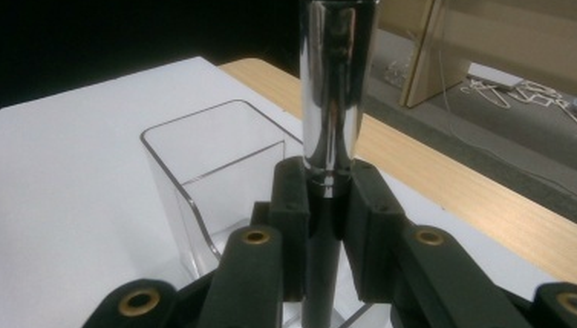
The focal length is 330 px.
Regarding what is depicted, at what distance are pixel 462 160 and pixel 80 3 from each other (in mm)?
1497

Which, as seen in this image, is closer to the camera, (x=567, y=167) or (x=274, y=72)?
(x=274, y=72)

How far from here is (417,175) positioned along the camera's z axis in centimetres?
33.6

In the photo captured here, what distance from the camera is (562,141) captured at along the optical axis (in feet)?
5.281

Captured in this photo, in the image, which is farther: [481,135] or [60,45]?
[481,135]

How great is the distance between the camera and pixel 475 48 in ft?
4.698

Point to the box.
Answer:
[199, 167]

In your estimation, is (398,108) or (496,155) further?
(398,108)

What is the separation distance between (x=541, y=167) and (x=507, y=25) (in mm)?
639

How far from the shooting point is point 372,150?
365mm

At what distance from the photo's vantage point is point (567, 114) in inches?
71.71

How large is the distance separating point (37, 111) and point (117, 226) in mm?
218

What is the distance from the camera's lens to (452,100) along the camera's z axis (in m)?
1.888

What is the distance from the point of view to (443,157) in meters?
0.363

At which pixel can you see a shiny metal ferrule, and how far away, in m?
[332, 92], 0.063 m

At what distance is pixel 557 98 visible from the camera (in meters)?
1.933

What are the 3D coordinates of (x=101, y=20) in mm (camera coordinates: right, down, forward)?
(-240, -184, 426)

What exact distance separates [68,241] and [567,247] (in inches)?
15.39

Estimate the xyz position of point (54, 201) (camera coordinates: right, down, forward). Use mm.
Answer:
(-187, 30, 267)
